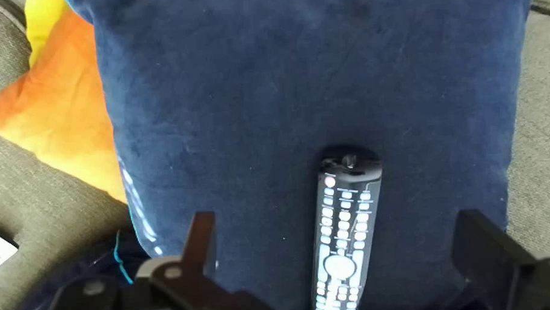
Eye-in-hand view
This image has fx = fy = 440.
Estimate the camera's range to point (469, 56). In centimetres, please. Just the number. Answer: 38.2
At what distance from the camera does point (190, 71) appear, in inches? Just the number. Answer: 13.6
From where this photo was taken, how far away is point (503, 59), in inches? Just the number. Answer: 15.6
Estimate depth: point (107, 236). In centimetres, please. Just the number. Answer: 69.2
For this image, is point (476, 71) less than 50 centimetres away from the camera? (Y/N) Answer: Y
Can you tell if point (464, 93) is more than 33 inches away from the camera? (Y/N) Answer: N
